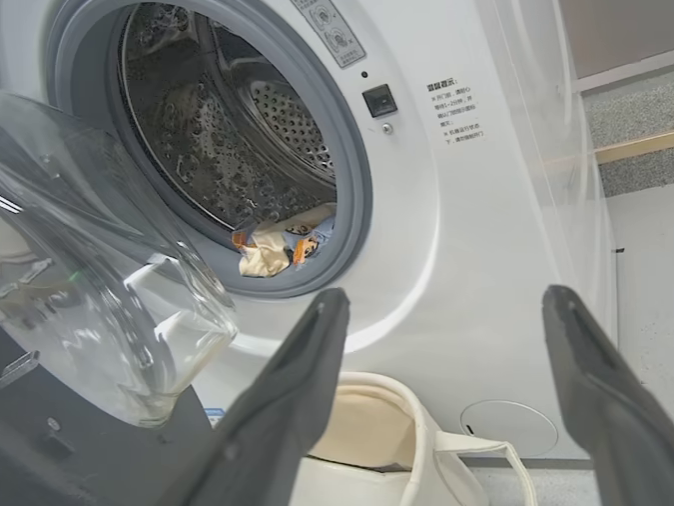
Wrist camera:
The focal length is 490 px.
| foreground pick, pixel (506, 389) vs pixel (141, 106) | pixel (506, 389) |
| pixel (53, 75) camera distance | 50.3 centimetres |
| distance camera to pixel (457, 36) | 30.6 centimetres |
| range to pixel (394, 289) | 49.0 centimetres |
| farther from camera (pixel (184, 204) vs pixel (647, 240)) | pixel (647, 240) |
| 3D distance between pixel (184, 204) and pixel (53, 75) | 18.6 centimetres |
